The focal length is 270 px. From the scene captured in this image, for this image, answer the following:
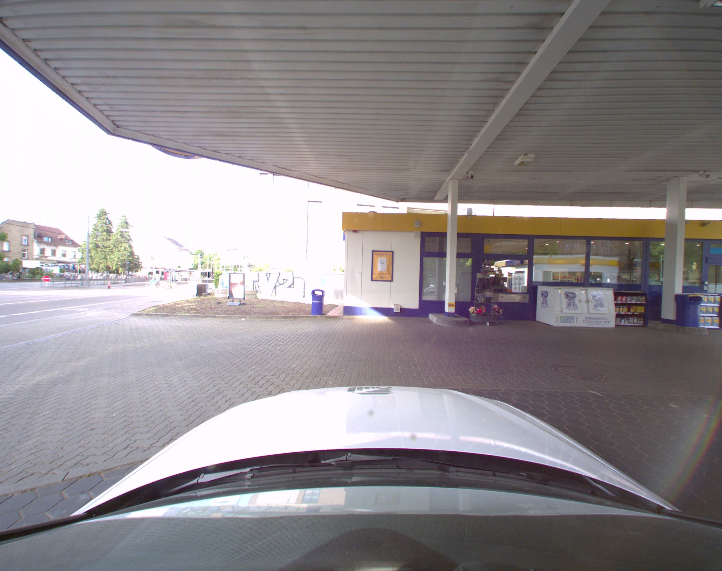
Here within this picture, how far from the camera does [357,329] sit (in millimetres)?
7525

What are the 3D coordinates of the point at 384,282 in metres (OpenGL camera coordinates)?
(0.64, 0.06, -9.36)

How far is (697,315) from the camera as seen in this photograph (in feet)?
28.3

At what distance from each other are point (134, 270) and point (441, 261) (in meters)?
81.2

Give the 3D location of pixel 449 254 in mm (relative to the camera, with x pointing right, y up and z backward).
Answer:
(2580, 885, -8351)

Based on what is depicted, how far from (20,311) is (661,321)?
25334 mm

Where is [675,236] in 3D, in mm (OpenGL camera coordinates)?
(9338, 1427, -8157)

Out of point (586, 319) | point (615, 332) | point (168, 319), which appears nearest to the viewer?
point (615, 332)

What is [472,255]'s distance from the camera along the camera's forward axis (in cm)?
928

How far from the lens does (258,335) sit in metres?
6.97

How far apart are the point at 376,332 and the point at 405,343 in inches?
43.8

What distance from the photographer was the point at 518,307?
9253 mm

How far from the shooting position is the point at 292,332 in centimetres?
735

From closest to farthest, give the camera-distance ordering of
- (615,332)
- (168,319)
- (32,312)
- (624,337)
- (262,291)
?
1. (624,337)
2. (615,332)
3. (168,319)
4. (32,312)
5. (262,291)

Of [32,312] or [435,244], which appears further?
[32,312]

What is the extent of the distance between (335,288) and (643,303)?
11938mm

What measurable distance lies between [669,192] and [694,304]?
343 cm

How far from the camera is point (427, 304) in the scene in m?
9.37

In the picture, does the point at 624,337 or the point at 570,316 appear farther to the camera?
the point at 570,316

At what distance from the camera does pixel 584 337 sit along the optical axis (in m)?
6.96

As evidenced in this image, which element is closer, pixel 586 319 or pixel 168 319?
pixel 586 319

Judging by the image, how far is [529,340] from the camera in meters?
6.50

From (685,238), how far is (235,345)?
14.3 metres
